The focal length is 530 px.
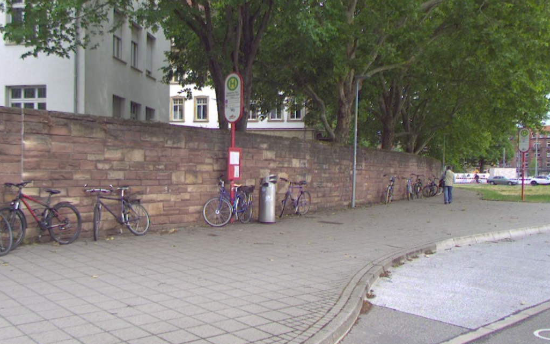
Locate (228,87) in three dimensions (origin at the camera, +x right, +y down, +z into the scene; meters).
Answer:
(-1.16, -1.98, 12.99)

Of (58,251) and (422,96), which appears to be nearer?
(58,251)

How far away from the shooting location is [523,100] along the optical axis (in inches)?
1090

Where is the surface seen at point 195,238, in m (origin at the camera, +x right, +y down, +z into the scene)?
(-1.54, 1.22, 10.04)

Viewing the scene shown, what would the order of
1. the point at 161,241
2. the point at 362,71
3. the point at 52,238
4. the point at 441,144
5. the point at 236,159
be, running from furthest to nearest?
1. the point at 441,144
2. the point at 362,71
3. the point at 236,159
4. the point at 161,241
5. the point at 52,238

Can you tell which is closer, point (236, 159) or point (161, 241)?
point (161, 241)

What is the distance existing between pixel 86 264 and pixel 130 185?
3620mm

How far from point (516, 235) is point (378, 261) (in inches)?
268

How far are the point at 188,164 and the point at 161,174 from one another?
902 millimetres

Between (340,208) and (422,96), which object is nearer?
(340,208)

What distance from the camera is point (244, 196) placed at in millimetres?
13399

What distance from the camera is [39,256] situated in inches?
297

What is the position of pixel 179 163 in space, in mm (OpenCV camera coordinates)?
(-2147, -173, 11762)

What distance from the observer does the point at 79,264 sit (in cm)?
710

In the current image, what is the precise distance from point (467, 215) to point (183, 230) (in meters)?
10.1

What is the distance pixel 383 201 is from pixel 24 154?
16.5m

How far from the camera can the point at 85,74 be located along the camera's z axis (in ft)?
61.7

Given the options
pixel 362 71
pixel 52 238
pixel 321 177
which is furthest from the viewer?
pixel 362 71

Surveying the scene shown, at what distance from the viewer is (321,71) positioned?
18.7 m

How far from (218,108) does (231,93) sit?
5.44ft

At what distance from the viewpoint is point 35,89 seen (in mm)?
22426

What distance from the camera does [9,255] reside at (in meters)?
7.51

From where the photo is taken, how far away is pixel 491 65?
2700 centimetres
